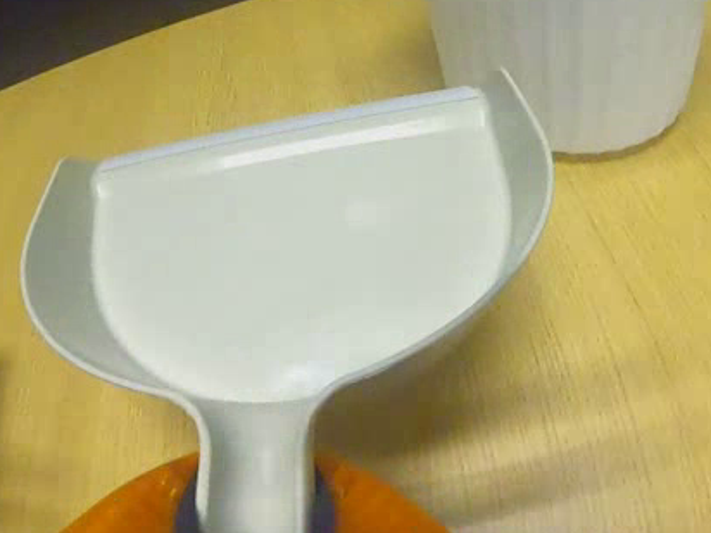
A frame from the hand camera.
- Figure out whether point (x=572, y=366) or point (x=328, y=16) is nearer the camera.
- Point (x=572, y=366).
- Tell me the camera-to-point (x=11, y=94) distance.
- Approximately 22.3 inches.
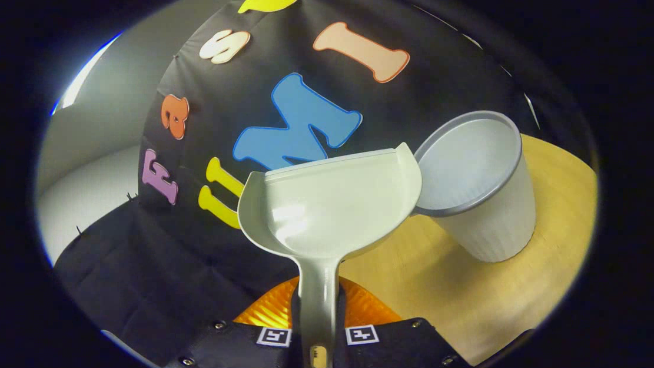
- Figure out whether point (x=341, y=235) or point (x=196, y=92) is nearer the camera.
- Point (x=341, y=235).
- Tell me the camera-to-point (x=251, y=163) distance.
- Approximately 26.5 inches.
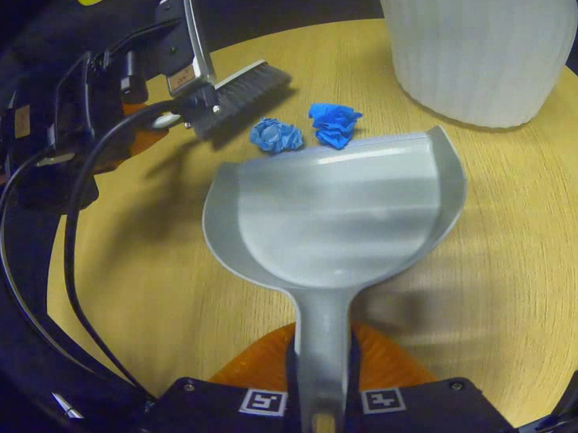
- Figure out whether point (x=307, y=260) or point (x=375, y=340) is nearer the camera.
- Point (x=375, y=340).
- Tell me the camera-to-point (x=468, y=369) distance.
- Approximately 4.6 inches.
